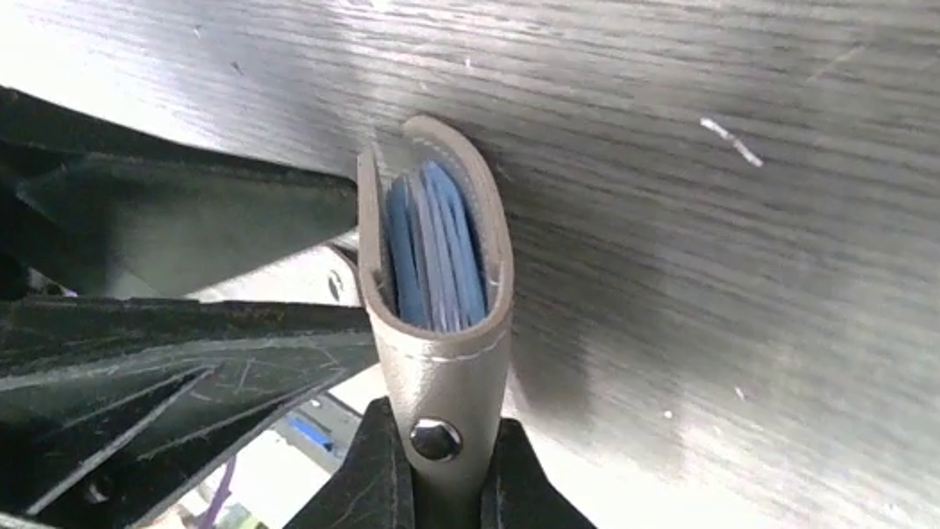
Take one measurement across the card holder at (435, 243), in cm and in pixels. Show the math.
Actual span ≈ 2.0 cm
Edges: (366, 305), (512, 302)
Span in the image = √((512 − 366)² + (305 − 302)²) = 146 px
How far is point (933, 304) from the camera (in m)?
0.099
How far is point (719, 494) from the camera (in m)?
0.170
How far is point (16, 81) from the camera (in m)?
0.365
